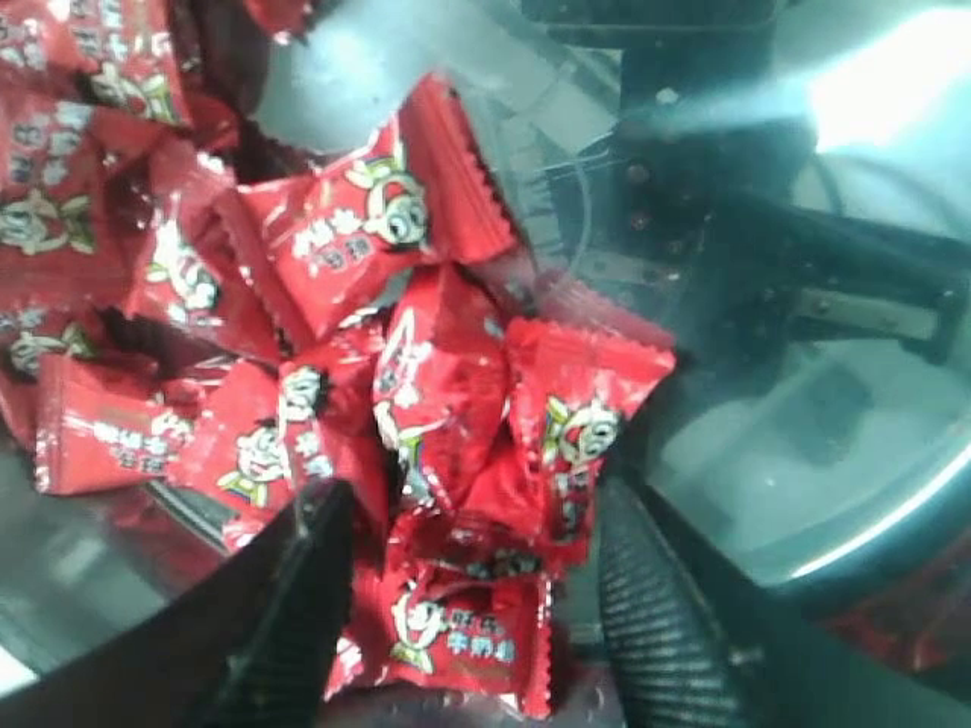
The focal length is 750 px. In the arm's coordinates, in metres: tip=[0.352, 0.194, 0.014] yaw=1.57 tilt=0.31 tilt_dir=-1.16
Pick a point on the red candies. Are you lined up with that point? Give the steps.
Red candies: pixel (411, 379)
Spot straight below the gripper: (480, 528)
Error right in the image ≈ -0.013 m
Error up in the image ≈ 0.024 m
Image right, in the arm's axes = (cos(yaw), sin(yaw)) = (cos(1.57), sin(1.57)) = (0.001, 1.000)
Image up, in the arm's axes = (-sin(yaw), cos(yaw)) = (-1.000, 0.001)
Move = error right × image right + error up × image up = -0.013 × (0.001, 1.000) + 0.024 × (-1.000, 0.001) = (-0.024, -0.013) m
Goal = tip + move = (0.352, 0.194) + (-0.024, -0.013) = (0.328, 0.181) m
Distance to move = √((-0.024)² + (-0.013)²) = 0.027 m
Lined up (within 0.02 m)? 0.027 ≥ 0.02, so no
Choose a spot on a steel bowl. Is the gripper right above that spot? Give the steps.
Steel bowl: pixel (759, 449)
Spot straight below the gripper: (480, 528)
Error right in the image ≈ 0.042 m
Error up in the image ≈ 0.008 m
Image right, in the arm's axes = (cos(yaw), sin(yaw)) = (cos(1.57), sin(1.57)) = (0.001, 1.000)
Image up, in the arm's axes = (-sin(yaw), cos(yaw)) = (-1.000, 0.001)
Move = error right × image right + error up × image up = 0.042 × (0.001, 1.000) + 0.008 × (-1.000, 0.001) = (-0.008, 0.042) m
Goal = tip + move = (0.352, 0.194) + (-0.008, 0.042) = (0.344, 0.236) m
Distance to move = √((-0.008)² + 0.042²) = 0.043 m
Lined up (within 0.02 m)? 0.043 ≥ 0.02, so no
